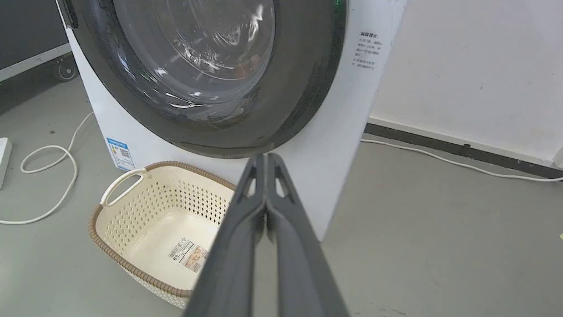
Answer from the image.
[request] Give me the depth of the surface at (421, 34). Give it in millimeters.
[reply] Approx. 794 millimeters.
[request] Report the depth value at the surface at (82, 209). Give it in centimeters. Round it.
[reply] Approx. 67 centimeters.
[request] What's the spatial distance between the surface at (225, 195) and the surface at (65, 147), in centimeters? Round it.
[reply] Approx. 65 centimeters.
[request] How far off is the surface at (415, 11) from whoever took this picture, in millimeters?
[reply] Approx. 764 millimeters.
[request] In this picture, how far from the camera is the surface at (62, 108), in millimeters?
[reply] Approx. 1002 millimeters.
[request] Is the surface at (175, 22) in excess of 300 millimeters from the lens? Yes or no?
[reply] Yes.
